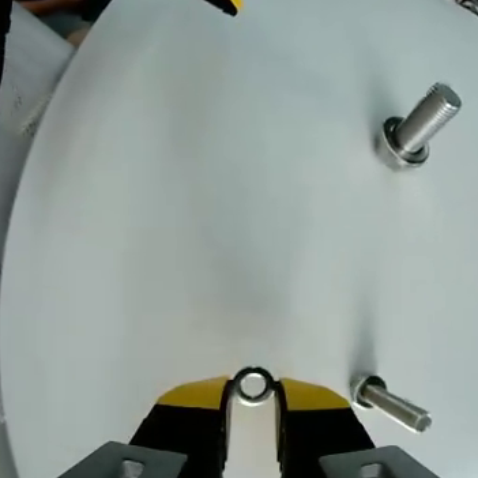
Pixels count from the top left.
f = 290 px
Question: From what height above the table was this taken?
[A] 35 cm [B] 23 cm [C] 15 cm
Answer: [C] 15 cm

